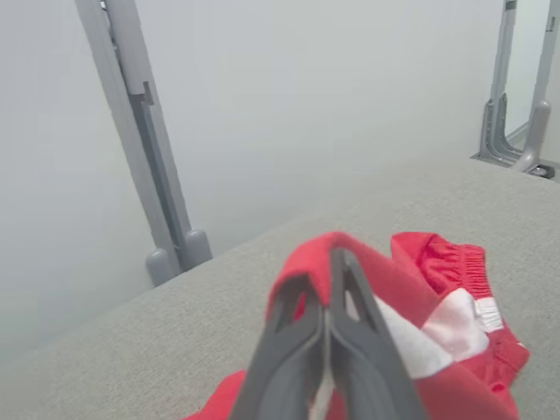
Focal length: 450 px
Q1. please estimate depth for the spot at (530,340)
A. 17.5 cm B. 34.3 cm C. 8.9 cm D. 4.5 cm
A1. B

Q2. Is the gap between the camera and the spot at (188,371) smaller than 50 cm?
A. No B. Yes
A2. B

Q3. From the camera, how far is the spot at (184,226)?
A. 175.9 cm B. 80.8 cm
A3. B

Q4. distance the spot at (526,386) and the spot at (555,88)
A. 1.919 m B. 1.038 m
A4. B

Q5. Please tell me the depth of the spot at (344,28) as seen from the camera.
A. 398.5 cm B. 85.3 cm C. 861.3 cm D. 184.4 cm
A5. B

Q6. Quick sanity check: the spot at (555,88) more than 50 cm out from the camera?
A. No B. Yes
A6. B

